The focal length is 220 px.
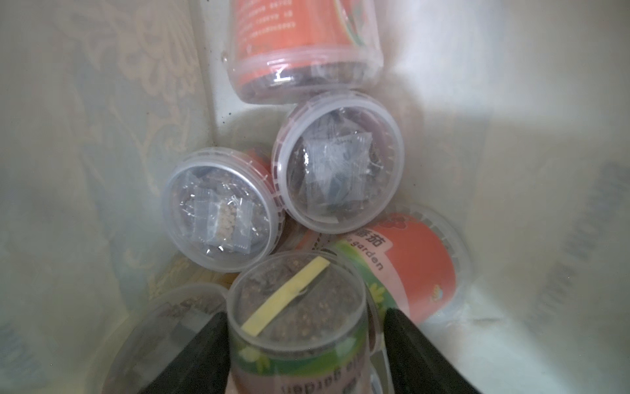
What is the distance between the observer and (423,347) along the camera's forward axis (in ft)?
0.233

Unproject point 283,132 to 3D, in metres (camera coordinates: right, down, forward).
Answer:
(-0.013, -0.031, 0.116)

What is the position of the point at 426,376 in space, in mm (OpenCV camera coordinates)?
(34, 49, 64)

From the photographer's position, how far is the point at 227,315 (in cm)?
8.7

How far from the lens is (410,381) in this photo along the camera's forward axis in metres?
0.075

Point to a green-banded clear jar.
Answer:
(296, 327)

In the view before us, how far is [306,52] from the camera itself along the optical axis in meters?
0.084

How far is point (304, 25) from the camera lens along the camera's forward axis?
0.273 ft

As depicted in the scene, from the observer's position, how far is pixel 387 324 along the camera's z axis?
9.3 centimetres

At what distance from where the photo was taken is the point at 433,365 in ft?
0.209

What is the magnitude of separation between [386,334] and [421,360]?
0.095 feet

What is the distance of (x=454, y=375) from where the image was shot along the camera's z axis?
61mm
